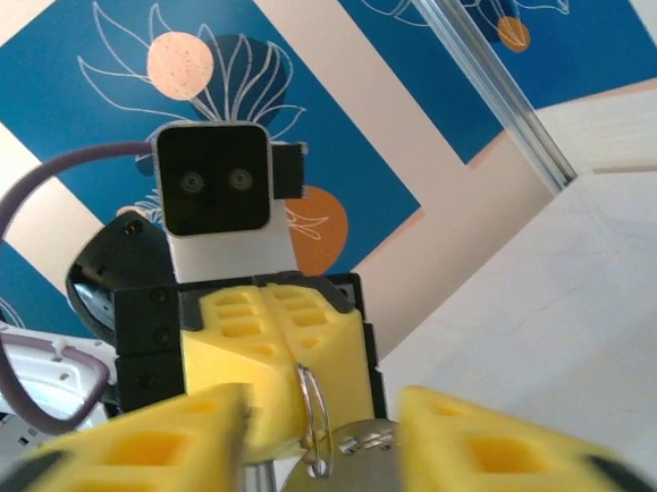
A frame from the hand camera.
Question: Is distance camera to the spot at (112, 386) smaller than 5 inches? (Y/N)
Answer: N

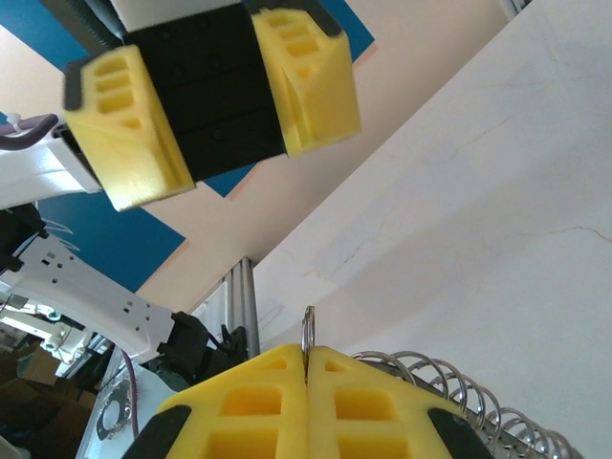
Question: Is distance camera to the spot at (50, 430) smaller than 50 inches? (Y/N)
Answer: N

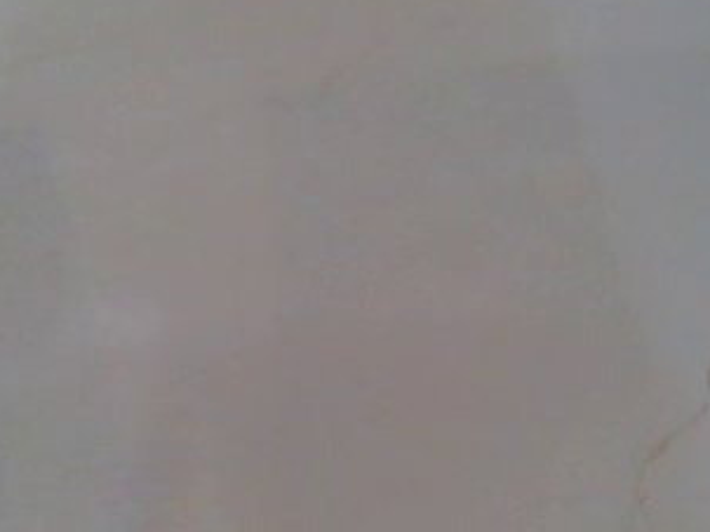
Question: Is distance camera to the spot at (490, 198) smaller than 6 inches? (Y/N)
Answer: N

